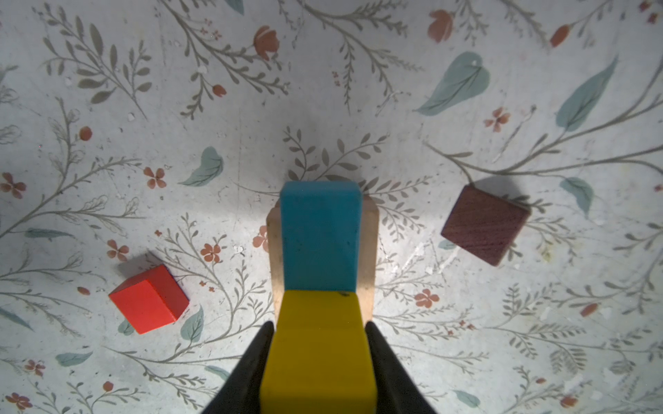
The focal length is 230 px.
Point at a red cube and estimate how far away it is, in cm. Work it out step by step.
Pixel: (150, 299)
Opposite edges: (133, 276), (167, 324)
Span in the image = √((167 − 133)² + (324 − 276)²) = 59 px
Physical span ≈ 3.3 cm
Depth = focal length × physical span / span in the image = 230 × 3.3 / 59 = 12.9 cm
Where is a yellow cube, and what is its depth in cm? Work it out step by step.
Pixel: (318, 377)
Opposite edges: (269, 352), (370, 352)
Span in the image = 370 − 269 = 101 px
Physical span ≈ 2.9 cm
Depth = focal length × physical span / span in the image = 230 × 2.9 / 101 = 6.6 cm
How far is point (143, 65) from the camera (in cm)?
11.0
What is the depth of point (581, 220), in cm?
12.8
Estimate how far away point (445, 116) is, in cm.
11.3
